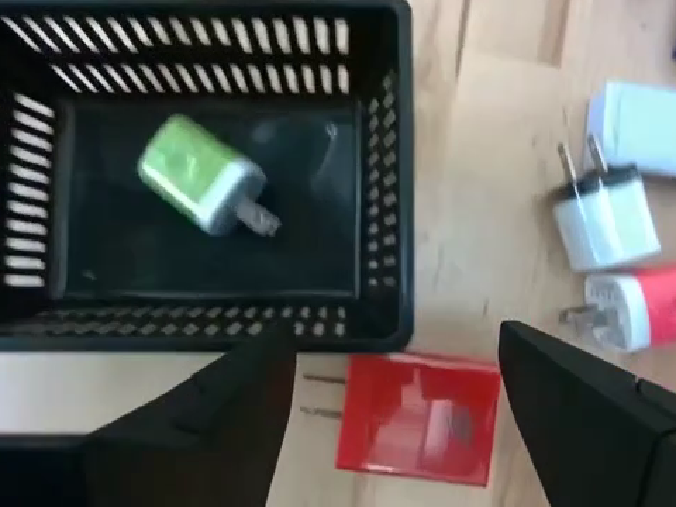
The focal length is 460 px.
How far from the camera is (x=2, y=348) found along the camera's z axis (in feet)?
0.455

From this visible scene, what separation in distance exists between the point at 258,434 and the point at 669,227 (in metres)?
0.194

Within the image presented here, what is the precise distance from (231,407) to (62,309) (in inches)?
5.98

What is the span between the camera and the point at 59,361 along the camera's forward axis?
192 mm

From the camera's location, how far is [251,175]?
0.546ft

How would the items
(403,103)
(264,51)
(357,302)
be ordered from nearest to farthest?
(403,103)
(264,51)
(357,302)

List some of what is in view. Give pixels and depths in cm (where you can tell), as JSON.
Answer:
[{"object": "red charger", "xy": [416, 417], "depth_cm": 15.8}, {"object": "black mesh tray", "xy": [385, 211]}]

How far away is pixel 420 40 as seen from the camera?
0.647 feet

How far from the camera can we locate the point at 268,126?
195 mm

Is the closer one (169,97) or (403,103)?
(403,103)

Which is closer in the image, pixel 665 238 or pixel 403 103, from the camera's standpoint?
pixel 403 103

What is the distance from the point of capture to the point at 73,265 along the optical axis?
7.64 inches

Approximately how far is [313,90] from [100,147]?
9.3 centimetres

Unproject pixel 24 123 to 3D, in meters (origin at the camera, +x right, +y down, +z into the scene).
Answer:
(-0.128, -0.053, 0.191)

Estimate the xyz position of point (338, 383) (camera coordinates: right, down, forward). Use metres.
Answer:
(0.000, 0.053, 0.187)

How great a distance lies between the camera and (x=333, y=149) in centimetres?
19.3

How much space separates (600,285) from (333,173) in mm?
114

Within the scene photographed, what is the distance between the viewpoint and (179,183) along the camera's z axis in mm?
163
